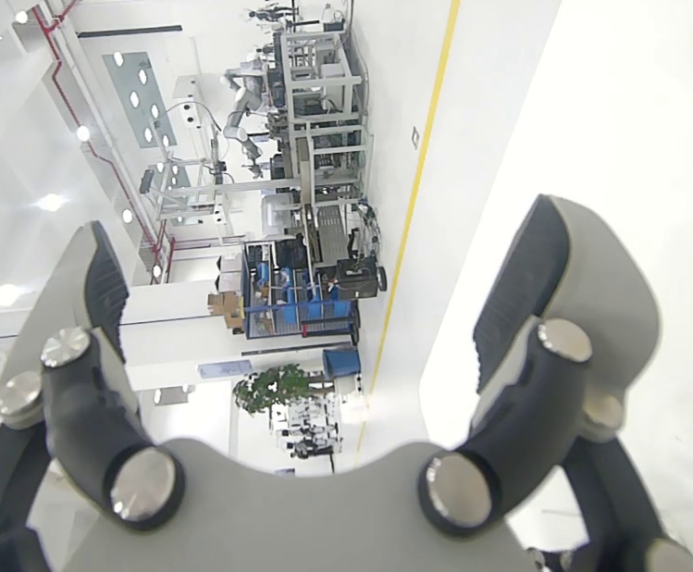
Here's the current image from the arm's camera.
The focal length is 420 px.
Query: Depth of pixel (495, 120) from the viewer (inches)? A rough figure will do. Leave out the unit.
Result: 68
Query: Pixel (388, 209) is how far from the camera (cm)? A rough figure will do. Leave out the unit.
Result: 378
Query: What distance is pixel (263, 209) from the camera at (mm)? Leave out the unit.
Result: 5025
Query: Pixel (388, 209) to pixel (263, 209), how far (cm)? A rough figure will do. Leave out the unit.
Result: 191
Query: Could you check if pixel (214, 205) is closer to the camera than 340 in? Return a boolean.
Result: true
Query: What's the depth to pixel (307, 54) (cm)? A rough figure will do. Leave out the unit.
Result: 435
